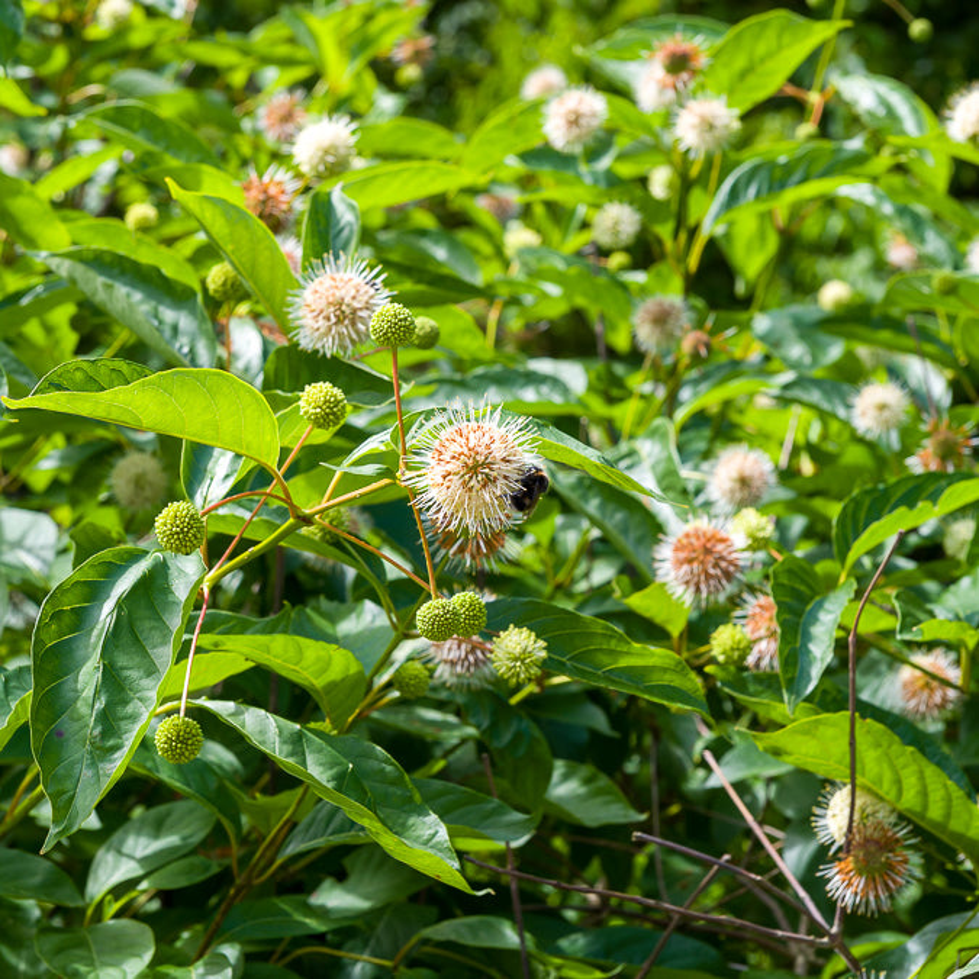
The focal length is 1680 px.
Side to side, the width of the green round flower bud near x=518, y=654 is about 1.6 centimeters.
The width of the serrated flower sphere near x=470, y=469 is 3.4 centimeters.
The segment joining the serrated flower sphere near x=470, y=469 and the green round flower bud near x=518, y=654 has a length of 5.6 centimeters.
